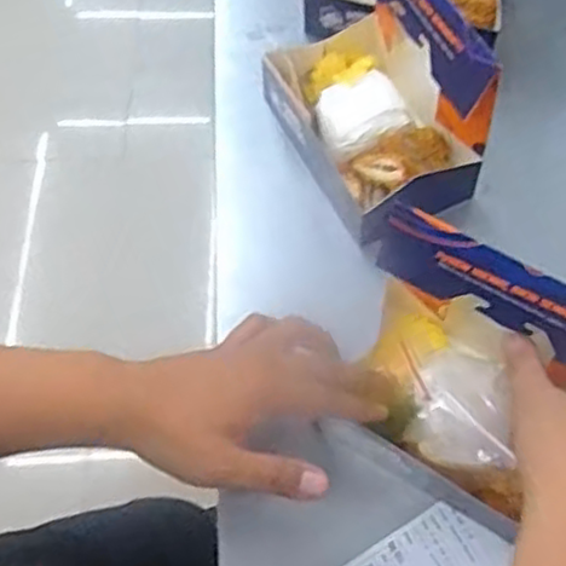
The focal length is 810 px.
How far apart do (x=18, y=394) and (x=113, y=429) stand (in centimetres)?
5.3

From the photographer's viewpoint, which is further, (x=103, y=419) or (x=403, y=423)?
(x=403, y=423)

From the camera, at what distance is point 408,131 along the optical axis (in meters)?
0.641

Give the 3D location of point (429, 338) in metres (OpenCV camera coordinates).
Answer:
(0.107, 0.040, 0.585)

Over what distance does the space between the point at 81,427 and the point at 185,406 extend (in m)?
0.056

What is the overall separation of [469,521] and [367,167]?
0.270 meters

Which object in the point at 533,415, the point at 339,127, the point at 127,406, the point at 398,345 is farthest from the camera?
the point at 339,127

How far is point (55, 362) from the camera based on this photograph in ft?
1.533

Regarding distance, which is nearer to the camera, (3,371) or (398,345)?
(3,371)

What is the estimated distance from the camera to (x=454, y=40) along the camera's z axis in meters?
0.549

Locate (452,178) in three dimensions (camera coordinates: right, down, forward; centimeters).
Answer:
(14.1, -8.7, 65.8)

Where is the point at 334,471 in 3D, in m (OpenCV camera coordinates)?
(0.037, 0.129, 0.568)

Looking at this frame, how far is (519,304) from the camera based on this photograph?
463 millimetres

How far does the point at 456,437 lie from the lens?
20.52 inches

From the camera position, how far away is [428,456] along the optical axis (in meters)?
0.526

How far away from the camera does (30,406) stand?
461 mm

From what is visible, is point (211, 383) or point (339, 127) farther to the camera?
point (339, 127)

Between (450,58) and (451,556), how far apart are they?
1.111 feet

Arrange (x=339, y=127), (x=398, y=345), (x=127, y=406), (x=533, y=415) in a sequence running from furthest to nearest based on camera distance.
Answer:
(x=339, y=127) > (x=398, y=345) > (x=127, y=406) > (x=533, y=415)

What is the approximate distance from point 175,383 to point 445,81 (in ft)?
0.913

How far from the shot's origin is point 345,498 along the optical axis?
1.848 ft

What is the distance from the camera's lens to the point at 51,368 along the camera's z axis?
0.464 metres

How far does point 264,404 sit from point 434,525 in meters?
0.156
